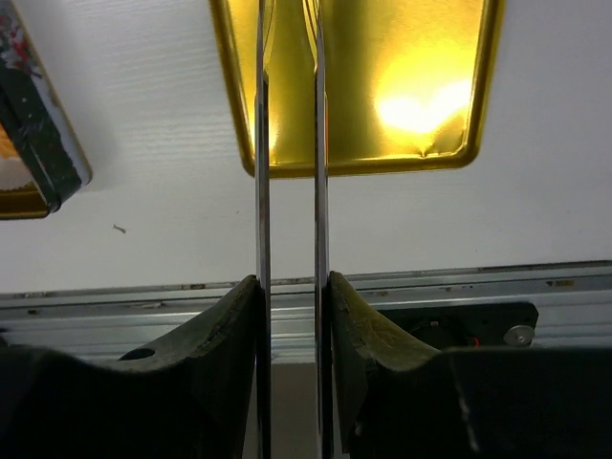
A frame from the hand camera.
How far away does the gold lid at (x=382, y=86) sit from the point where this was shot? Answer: 25.9 centimetres
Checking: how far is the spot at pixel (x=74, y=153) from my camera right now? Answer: 29.3 centimetres
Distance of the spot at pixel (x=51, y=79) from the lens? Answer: 27.2 centimetres
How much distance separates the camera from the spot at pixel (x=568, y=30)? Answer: 23.4 centimetres
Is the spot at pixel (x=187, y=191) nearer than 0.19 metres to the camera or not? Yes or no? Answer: no
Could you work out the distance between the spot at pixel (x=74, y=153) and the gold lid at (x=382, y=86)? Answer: 24.1 centimetres
